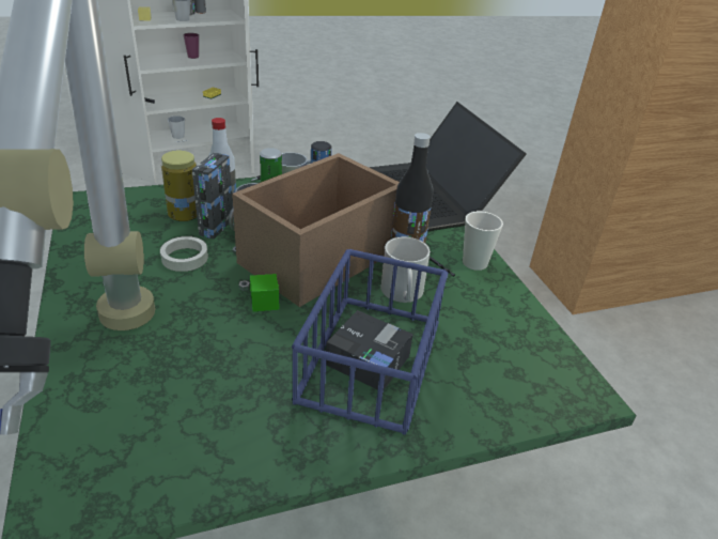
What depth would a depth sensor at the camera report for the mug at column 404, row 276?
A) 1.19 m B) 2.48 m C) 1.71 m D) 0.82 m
A)
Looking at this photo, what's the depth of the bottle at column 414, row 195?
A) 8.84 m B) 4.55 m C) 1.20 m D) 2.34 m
C)
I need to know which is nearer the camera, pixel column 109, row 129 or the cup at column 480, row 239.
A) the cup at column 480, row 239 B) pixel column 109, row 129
B)
